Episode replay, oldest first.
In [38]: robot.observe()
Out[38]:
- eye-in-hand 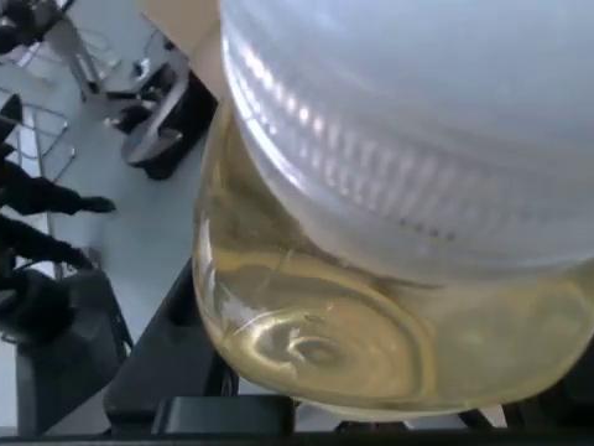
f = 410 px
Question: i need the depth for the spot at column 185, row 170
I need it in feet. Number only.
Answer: 7.0

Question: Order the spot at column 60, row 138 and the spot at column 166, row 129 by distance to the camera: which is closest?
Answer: spot at column 166, row 129

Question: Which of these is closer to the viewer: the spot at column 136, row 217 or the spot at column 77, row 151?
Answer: spot at column 136, row 217

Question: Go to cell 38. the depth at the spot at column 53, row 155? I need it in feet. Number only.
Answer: 10.7

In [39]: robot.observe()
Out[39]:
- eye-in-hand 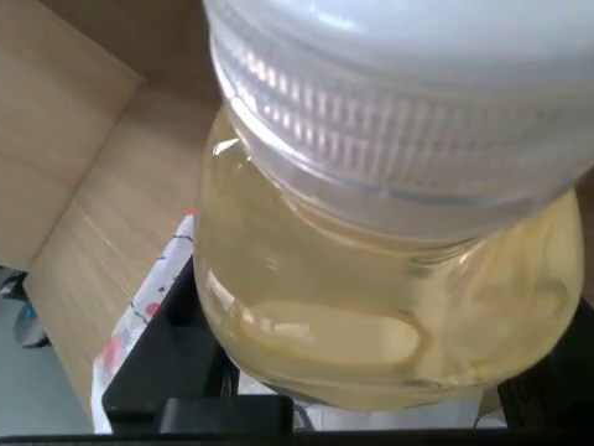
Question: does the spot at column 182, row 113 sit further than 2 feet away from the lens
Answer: Nope

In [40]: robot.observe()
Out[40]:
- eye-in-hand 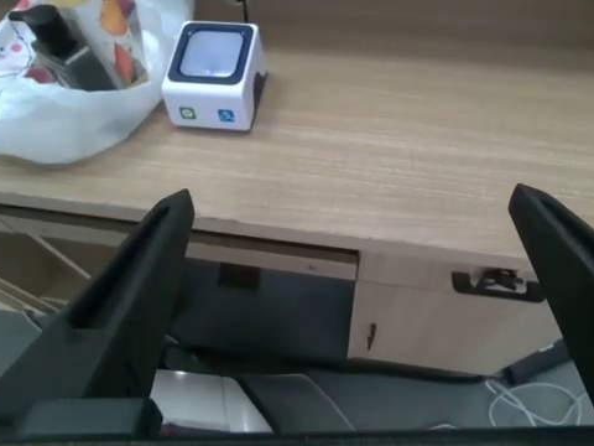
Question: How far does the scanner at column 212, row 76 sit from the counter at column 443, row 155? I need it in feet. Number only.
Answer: 0.9

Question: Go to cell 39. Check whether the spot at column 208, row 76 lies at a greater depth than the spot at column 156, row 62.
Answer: Nope

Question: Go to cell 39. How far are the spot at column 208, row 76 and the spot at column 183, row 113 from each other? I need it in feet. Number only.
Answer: 0.2

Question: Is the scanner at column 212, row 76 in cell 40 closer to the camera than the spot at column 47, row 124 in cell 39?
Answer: Yep

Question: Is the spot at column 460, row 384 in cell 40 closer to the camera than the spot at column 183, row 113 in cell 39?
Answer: Nope

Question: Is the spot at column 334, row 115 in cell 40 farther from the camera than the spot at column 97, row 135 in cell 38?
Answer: Nope

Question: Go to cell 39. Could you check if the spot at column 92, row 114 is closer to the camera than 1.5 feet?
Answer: Nope

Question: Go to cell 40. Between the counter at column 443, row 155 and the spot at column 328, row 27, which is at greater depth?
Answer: spot at column 328, row 27

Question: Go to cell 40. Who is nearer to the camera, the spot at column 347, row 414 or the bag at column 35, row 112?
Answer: bag at column 35, row 112

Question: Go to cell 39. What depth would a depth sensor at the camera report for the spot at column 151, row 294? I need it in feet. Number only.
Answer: 1.0

